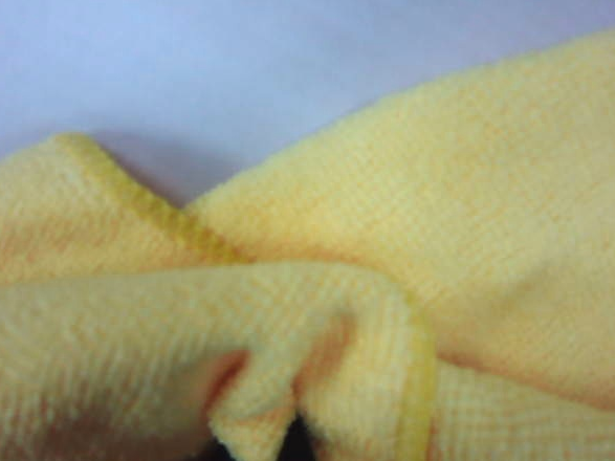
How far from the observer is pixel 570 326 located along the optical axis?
0.310 ft

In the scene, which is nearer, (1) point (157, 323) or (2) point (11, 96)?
(1) point (157, 323)

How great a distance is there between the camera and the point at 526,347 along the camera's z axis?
0.094 metres

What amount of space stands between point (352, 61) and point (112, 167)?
0.168ft

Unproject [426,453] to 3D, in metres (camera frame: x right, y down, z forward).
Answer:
(0.019, 0.035, 0.076)

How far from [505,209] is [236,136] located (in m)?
0.055

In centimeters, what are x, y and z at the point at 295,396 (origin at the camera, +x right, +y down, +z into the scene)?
(-0.2, 2.7, 7.9)

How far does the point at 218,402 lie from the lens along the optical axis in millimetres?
79

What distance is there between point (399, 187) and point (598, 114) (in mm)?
42

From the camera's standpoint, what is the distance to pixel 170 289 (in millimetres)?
77

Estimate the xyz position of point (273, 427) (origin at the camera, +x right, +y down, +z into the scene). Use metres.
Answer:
(-0.005, 0.032, 0.077)

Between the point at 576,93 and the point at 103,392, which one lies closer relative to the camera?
the point at 103,392

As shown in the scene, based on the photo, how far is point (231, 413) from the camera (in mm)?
78

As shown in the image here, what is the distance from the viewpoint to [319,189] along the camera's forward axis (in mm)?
92

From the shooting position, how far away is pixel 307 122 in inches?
3.72

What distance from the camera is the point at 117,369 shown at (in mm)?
71

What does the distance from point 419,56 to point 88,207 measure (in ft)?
0.226

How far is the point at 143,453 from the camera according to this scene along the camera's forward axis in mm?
76

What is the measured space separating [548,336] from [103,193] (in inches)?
3.56

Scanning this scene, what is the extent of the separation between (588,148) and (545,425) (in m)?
0.053
